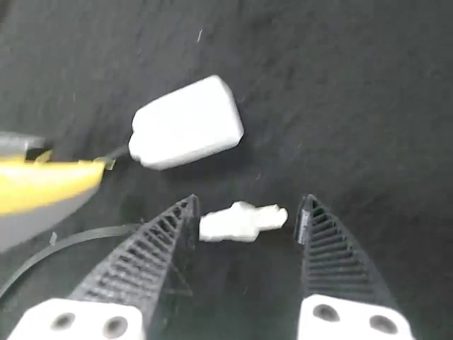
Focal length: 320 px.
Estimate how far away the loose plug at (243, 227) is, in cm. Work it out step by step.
Physical size: about 1.9 cm
Endpoints: (243, 202), (243, 241)
Apparent size = 241 - 202 = 39 px
Distance = focal length * physical size / apparent size = 320 * 1.9 / 39 = 15.6 cm
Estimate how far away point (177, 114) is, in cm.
15.2
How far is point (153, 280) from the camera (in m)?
0.088
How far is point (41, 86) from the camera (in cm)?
20.0
